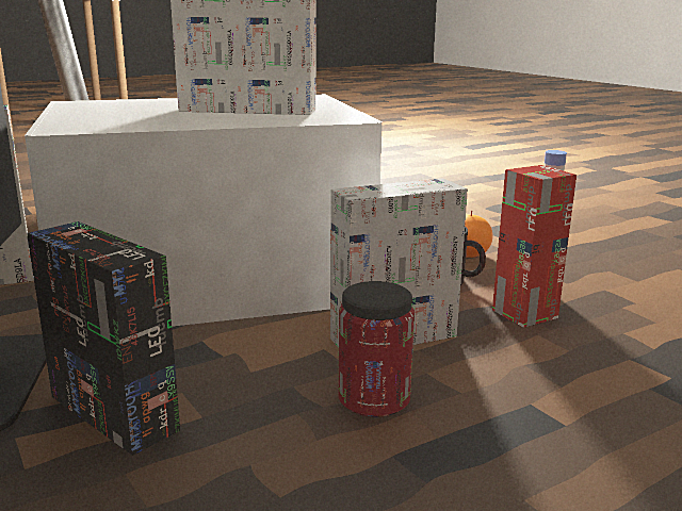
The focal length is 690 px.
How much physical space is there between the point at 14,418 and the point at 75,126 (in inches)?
15.19

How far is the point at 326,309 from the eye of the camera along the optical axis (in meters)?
1.04

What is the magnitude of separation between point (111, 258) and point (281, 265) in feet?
1.17

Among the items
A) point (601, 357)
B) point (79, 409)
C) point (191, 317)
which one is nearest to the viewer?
point (79, 409)

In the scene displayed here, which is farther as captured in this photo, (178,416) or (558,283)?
(558,283)

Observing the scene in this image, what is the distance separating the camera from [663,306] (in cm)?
106.5

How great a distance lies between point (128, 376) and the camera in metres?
0.68

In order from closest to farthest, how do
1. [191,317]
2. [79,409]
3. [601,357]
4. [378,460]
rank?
[378,460], [79,409], [601,357], [191,317]

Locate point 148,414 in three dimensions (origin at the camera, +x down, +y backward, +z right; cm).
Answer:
(16.2, -70.6, -19.6)

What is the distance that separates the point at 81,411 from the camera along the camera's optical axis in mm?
758

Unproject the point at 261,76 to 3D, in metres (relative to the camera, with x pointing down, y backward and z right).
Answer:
(-0.262, -1.013, -0.116)

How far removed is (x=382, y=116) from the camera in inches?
109.90

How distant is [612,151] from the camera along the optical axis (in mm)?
2173

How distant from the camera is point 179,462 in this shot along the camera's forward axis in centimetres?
69.3

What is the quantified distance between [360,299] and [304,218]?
0.880 ft

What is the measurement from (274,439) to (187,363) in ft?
0.67

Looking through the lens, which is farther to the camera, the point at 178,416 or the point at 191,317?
the point at 191,317

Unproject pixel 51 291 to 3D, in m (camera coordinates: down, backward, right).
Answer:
(0.038, -0.730, -0.304)

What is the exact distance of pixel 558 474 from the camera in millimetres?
682

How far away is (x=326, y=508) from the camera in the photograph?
0.63 metres

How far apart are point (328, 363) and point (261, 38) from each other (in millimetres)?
472

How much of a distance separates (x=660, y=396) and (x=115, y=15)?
6.877ft
